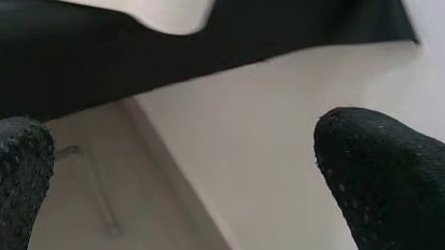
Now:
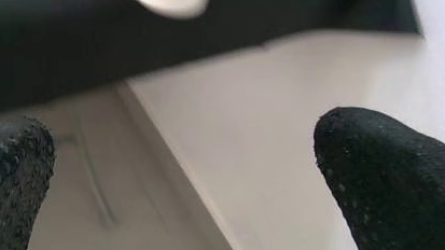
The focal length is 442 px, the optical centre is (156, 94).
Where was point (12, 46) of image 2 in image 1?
[14, 59]
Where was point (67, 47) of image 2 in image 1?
[66, 60]
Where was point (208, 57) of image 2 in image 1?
[204, 68]
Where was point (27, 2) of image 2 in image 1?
[27, 18]
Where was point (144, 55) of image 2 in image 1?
[141, 66]
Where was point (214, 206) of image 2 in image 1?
[220, 216]
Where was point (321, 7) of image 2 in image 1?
[315, 18]
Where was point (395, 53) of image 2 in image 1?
[391, 61]
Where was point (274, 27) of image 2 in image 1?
[268, 38]
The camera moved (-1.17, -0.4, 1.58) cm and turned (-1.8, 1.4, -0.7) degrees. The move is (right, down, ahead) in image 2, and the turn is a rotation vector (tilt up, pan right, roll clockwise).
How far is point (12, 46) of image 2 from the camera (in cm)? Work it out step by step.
In image 1: (14, 59)
Lens distortion: small
Without the rotation = (14, 59) rotated by (1.8, -1.4, 0.7) degrees = (2, 43)
Disparity in x = 2 - 12 = -10 px
Pixels from centre = 2 - 156 = -154 px
Depth = (focal length * move right - pixels from centre * move ahead) / disparity = (442 * (-1.17) - (-154) * 1.58) / (-10) = (-517.14 - (-243.32)) / (-10) = -273.82 / (-10) = 27.4 cm
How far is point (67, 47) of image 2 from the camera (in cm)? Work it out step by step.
In image 1: (66, 60)
Lens distortion: small
Without the rotation = (66, 60) rotated by (1.8, -1.4, 0.7) degrees = (55, 45)
Disparity in x = 55 - 67 = -12 px
Pixels from centre = 55 - 156 = -101 px
Depth = (focal length * move right - pixels from centre * move ahead) / disparity = (442 * (-1.17) - (-101) * 1.58) / (-12) = (-517.14 - (-159.58)) / (-12) = -357.56 / (-12) = 29.8 cm
